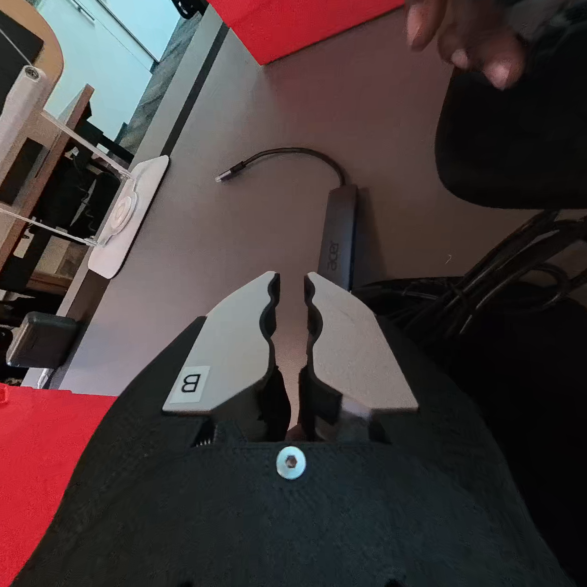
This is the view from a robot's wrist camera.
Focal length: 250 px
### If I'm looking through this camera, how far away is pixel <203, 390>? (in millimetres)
About 68 millimetres.

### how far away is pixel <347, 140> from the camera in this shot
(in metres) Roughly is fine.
About 0.20 metres.

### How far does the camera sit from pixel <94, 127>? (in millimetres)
I'd estimate 1306 millimetres.

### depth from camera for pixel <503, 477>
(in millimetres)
Estimated at 51 millimetres.

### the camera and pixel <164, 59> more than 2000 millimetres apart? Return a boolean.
true

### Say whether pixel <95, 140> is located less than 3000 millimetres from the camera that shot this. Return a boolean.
true

